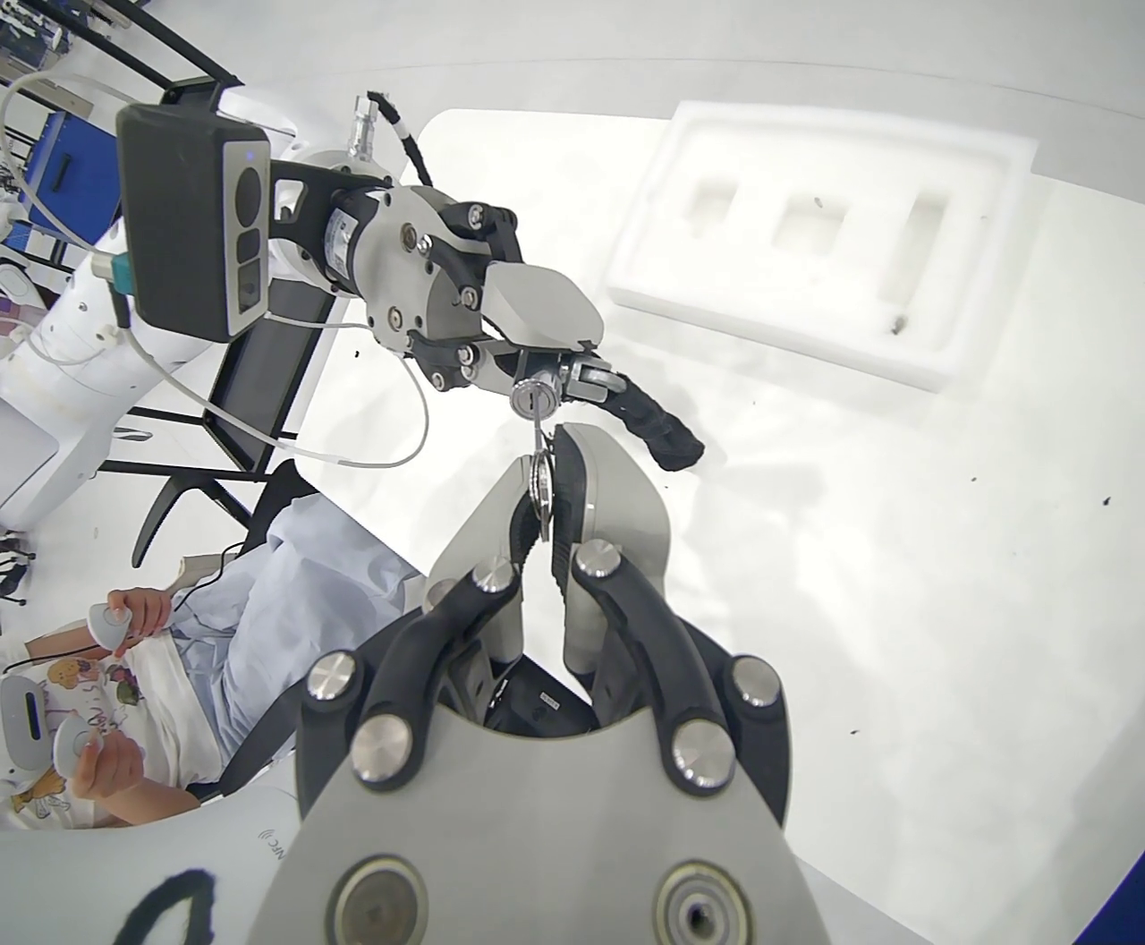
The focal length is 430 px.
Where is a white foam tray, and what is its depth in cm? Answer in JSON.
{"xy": [825, 262], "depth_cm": 35.7}
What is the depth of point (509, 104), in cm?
130.9
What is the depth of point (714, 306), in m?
0.385
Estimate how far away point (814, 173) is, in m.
0.365
